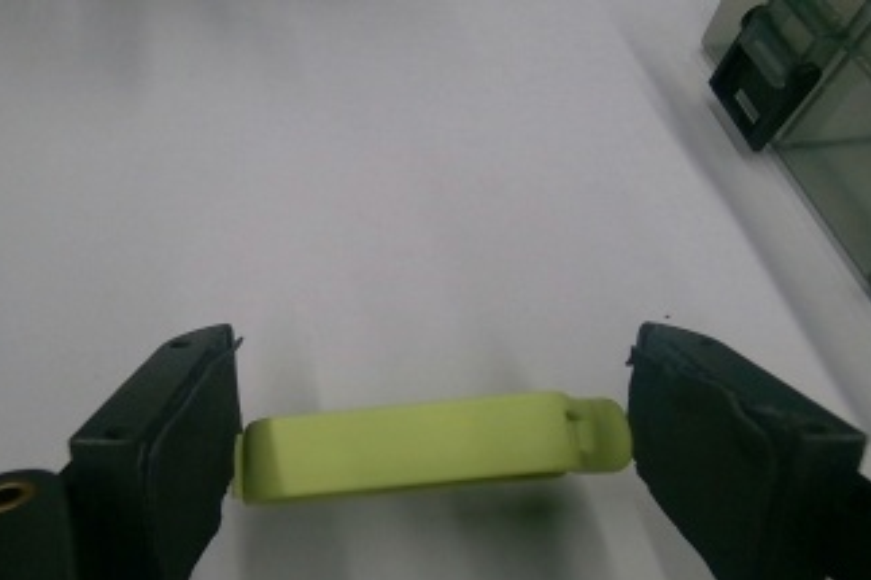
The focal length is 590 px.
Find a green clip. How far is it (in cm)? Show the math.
Pixel: (527, 435)
Endpoints: (235, 462), (627, 427)
Size in pixels = sqrt((627 - 235)^2 + (462 - 427)^2) = 394 px
Physical size: about 5.8 cm
Depth = focal length * physical size / size in pixels = 590 * 5.8 / 394 = 8.7 cm
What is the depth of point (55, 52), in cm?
17.5
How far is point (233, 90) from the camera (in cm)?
16.9
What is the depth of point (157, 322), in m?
0.130
